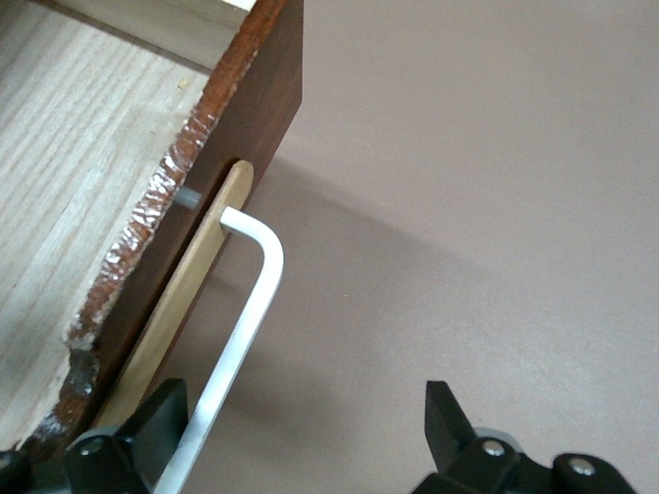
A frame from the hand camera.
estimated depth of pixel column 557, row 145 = 32.4 cm
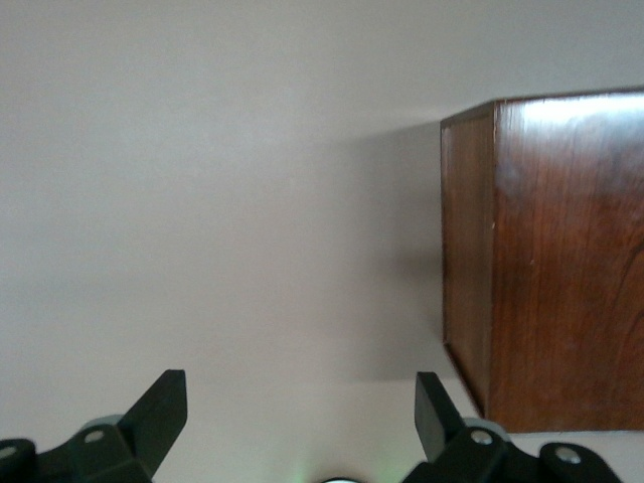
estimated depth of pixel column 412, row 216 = 58.2 cm
